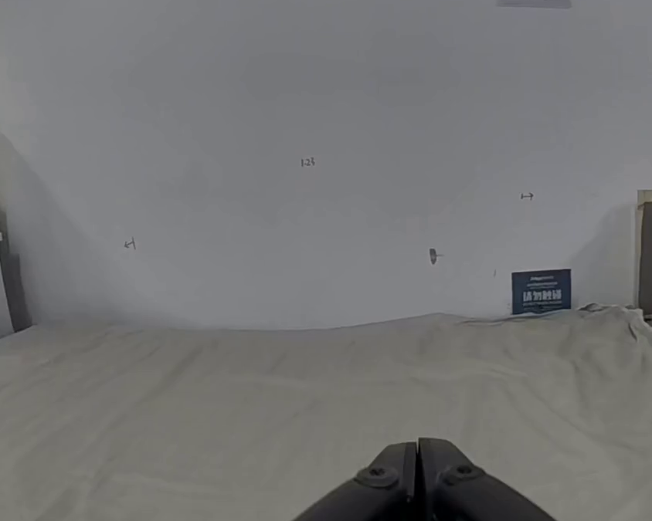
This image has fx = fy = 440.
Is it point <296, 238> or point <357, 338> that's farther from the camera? point <296, 238>
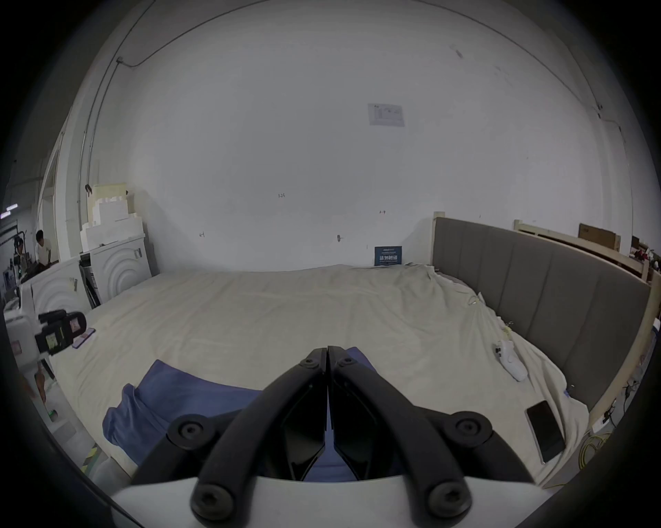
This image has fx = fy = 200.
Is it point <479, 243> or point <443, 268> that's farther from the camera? point <443, 268>
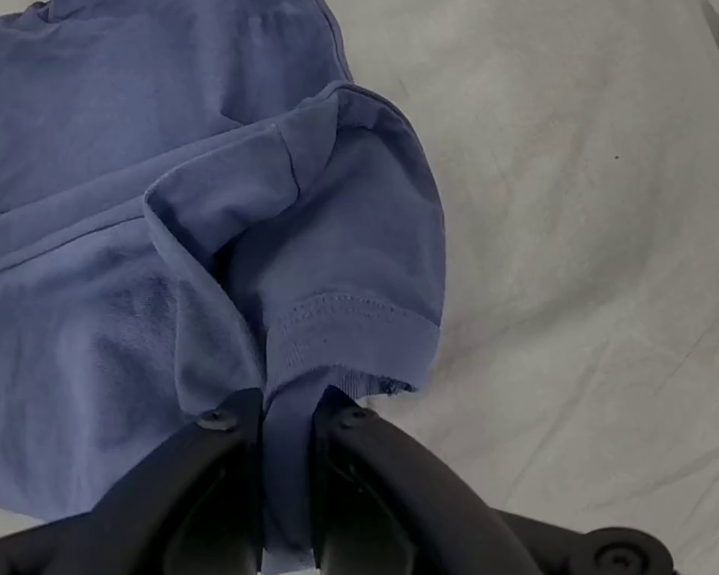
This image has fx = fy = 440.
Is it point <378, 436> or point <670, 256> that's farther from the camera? point <670, 256>
